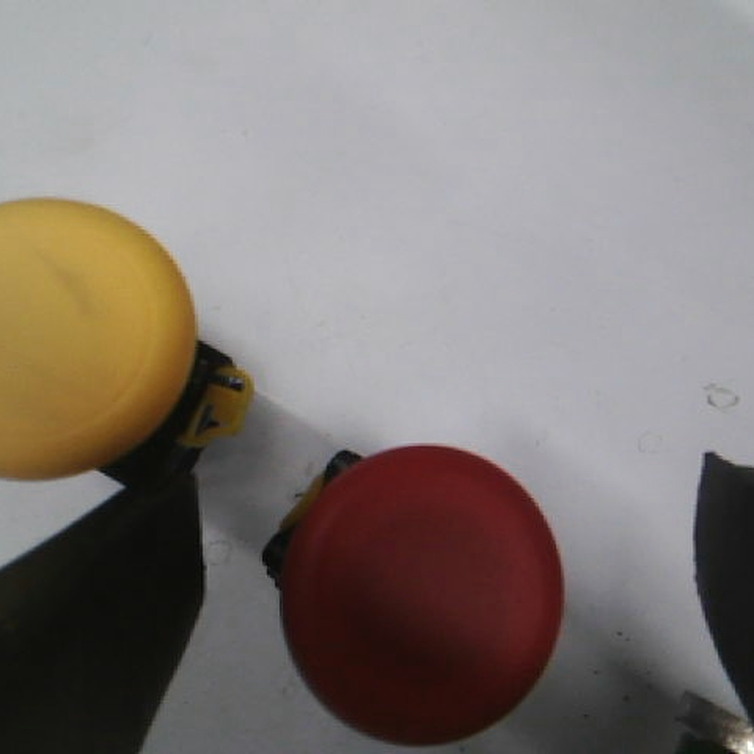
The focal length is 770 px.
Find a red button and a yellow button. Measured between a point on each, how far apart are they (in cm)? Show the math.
Red button: pixel (423, 566), depth ≈ 10.4 cm
Yellow button: pixel (71, 336), depth ≈ 10.2 cm
Difference across the image ≈ 5.5 cm
Depth difference = 10.4 - 10.2 = 0.2 cm
Distance = sqrt(difference across the image^2 + depth difference^2) = sqrt(5.5^2 + 0.2^2) = 5.5 cm
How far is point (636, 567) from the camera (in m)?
0.187
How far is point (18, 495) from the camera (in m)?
0.166
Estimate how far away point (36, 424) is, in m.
0.100
